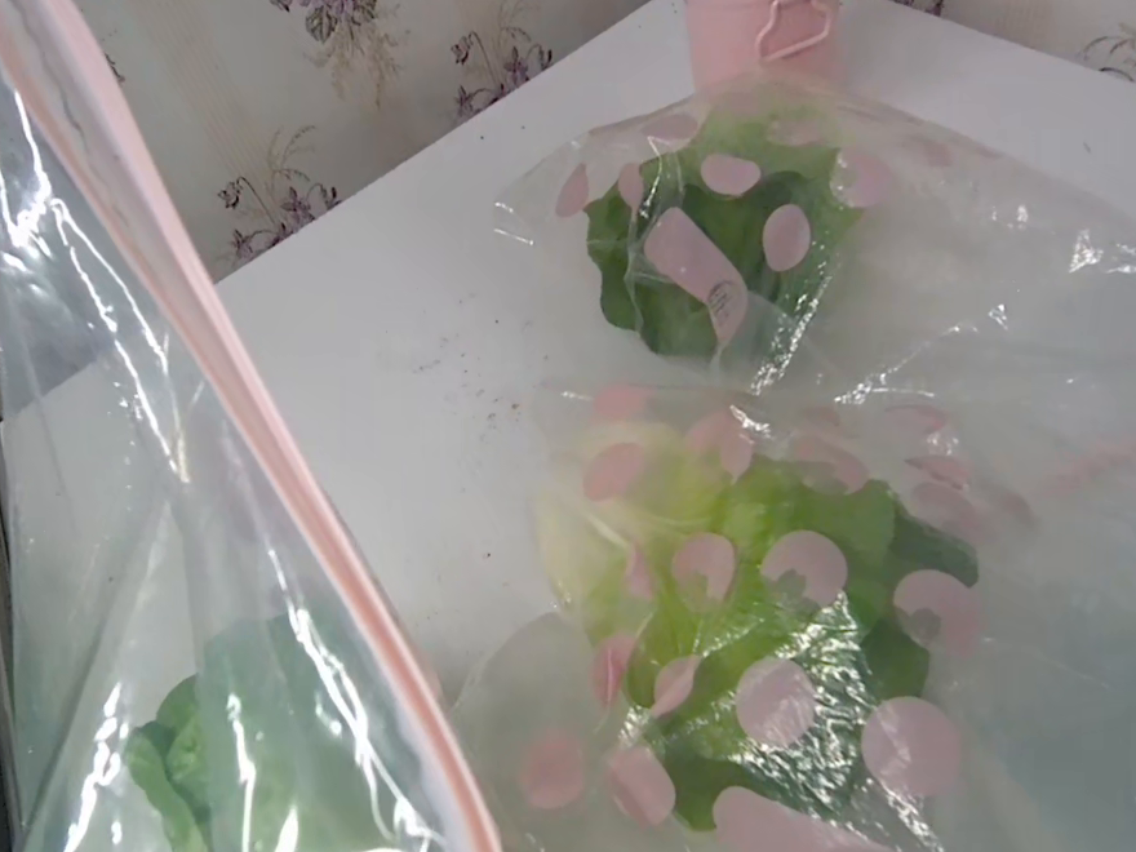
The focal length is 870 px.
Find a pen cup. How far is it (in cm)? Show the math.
Pixel: (758, 18)
Endpoints: (684, 13), (837, 2)
Size in the image = √((837 − 684)² + (13 − 2)²) = 153 px
Physical size ≈ 8.6 cm
Depth = focal length × physical size ÷ size in the image = 870 × 8.6 ÷ 153 = 48.9 cm
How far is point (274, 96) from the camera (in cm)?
70.1
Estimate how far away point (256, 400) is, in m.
0.100
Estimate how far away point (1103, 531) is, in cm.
36.1
